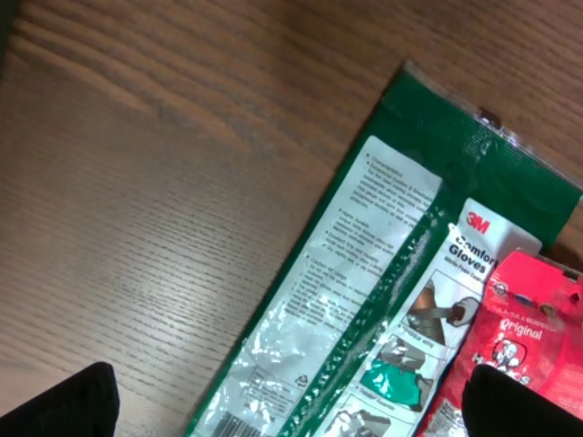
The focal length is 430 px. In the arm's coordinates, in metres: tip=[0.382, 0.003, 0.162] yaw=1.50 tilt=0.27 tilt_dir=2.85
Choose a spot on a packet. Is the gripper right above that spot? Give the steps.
Packet: at (440, 198)
Spot straight below the gripper: (270, 238)
Offset right in the image ≈ 0.099 m
Offset up in the image ≈ 0.026 m
Image right, in the arm's axes = (cos(yaw), sin(yaw)) = (cos(1.50), sin(1.50)) = (0.071, 0.997)
Image up, in the arm's axes = (-sin(yaw), cos(yaw)) = (-0.997, 0.071)
Move = offset right × image right + offset up × image up = 0.099 × (0.071, 0.997) + 0.026 × (-0.997, 0.071) = (-0.019, 0.101) m
Goal = tip + move = (0.382, 0.003) + (-0.019, 0.101) = (0.363, 0.104) m
Length of the move = √((-0.019)² + 0.101²) = 0.103 m
Lined up (within 0.02 m)? 0.103 ≥ 0.02, so no
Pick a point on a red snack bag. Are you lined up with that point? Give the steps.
Red snack bag: at (557, 332)
Spot straight below the gripper: (270, 238)
Offset right in the image ≈ 0.168 m
Offset up in the image ≈ -0.051 m
Image right, in the arm's axes = (cos(yaw), sin(yaw)) = (cos(1.50), sin(1.50)) = (0.071, 0.997)
Image up, in the arm's axes = (-sin(yaw), cos(yaw)) = (-0.997, 0.071)
Move = offset right × image right + offset up × image up = 0.168 × (0.071, 0.997) + (-0.051) × (-0.997, 0.071) = (0.063, 0.164) m
Goal = tip + move = (0.382, 0.003) + (0.063, 0.164) = (0.445, 0.167) m
Length of the move = √(0.063² + 0.164²) = 0.176 m
Lined up (within 0.02 m)? 0.176 ≥ 0.02, so no
